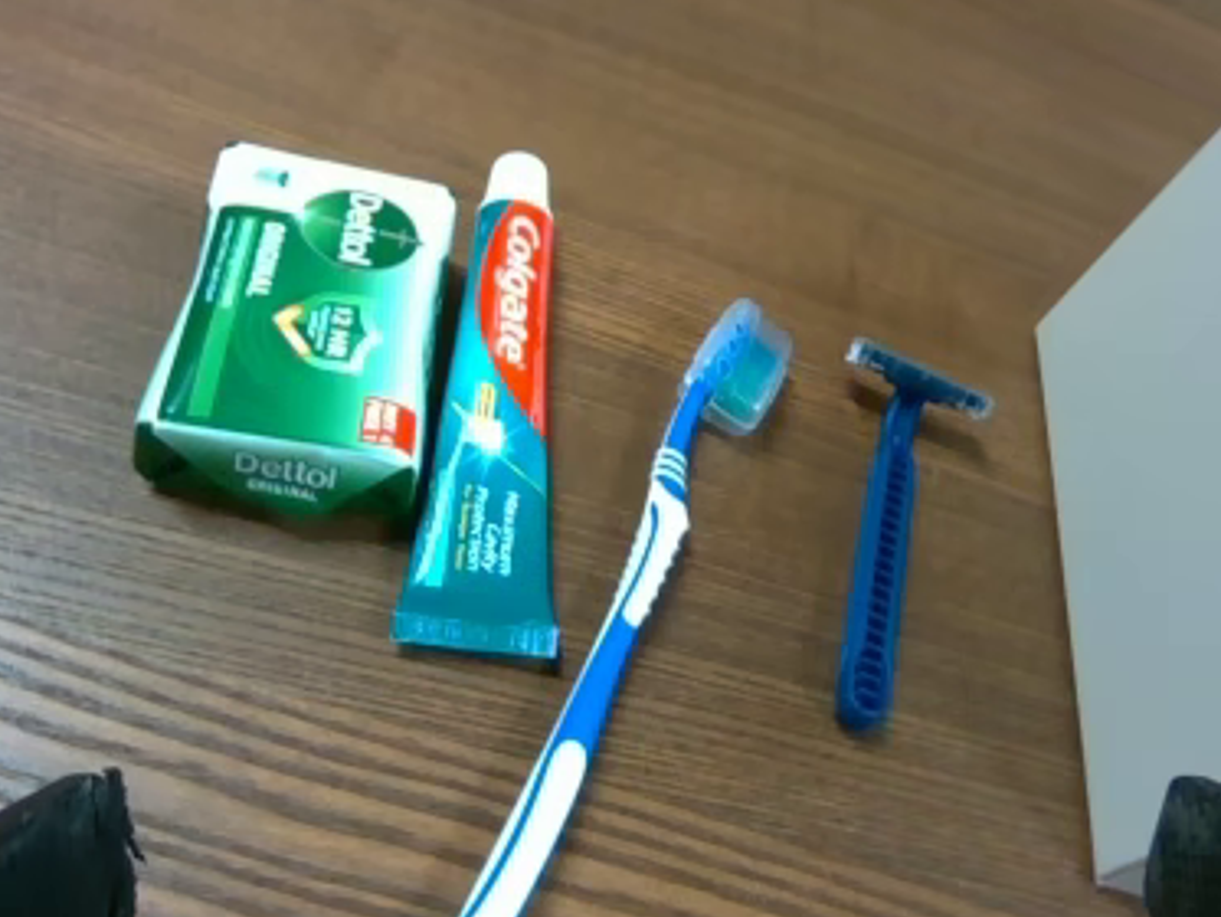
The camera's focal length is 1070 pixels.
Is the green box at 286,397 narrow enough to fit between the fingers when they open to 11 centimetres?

Yep.

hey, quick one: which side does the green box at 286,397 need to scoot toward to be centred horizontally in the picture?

Right.

